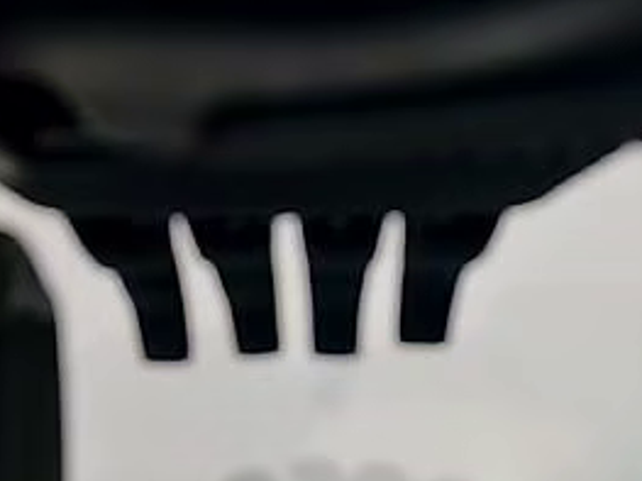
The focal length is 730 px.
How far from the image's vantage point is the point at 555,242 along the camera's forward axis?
318 mm

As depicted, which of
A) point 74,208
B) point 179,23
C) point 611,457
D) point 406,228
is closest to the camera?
point 179,23

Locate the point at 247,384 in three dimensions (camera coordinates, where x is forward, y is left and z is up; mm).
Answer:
(295, 30, -59)

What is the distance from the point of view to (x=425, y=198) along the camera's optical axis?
84 mm

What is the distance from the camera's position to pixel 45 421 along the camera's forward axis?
0.253 feet

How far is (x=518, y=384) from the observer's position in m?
0.275

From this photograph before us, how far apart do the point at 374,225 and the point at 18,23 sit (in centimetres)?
5.9

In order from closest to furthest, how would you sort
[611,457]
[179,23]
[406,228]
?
[179,23] < [406,228] < [611,457]

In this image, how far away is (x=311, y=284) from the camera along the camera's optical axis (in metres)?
0.120

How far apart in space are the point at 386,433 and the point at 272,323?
15.5 cm

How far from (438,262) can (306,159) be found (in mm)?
50

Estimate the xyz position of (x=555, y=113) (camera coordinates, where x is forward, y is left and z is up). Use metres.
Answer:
(0.069, -0.021, 0.011)

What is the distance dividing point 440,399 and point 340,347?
0.156 metres

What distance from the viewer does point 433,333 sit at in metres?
0.138

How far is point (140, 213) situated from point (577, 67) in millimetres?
46

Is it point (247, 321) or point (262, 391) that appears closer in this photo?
point (247, 321)

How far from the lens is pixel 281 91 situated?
0.209 feet

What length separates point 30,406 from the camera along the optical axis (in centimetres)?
7.5

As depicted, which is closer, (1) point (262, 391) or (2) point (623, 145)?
(2) point (623, 145)

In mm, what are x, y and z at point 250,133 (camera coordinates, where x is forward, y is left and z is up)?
(69, 6, 9)

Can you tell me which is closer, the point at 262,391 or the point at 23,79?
the point at 23,79

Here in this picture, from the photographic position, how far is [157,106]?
64mm

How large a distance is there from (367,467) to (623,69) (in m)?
0.217
